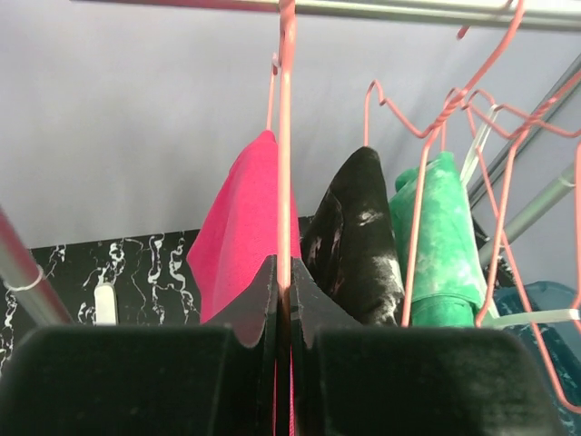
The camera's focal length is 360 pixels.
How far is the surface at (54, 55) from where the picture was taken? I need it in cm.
39.7 cm from the camera.
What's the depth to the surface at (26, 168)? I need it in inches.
I'd estimate 19.8 in.
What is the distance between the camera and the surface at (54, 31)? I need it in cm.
37.8 cm, roughly.
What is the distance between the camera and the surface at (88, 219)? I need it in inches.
About 24.4 in from the camera.
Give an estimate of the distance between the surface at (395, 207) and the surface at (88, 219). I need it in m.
Around 0.520 m, point to point.
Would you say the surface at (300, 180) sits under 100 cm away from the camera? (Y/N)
Y
